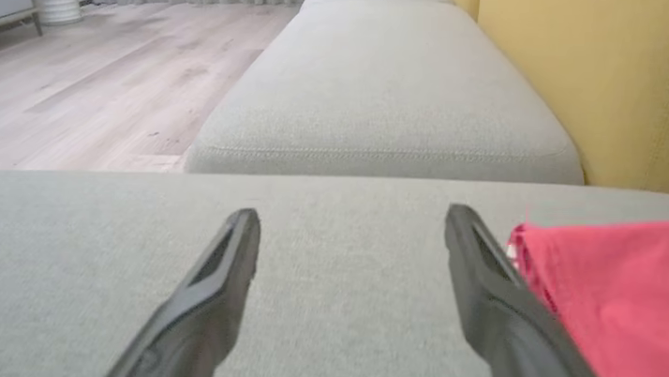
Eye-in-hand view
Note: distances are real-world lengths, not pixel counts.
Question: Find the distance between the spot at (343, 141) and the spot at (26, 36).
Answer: 118.3 inches

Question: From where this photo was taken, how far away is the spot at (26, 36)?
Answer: 109.9 inches

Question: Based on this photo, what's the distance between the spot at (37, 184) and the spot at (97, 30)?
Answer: 114.2 inches

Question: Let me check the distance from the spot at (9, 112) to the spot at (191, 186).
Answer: 65.2 inches

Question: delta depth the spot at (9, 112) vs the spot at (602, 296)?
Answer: 57.4 inches

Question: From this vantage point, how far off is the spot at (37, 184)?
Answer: 18.2 inches

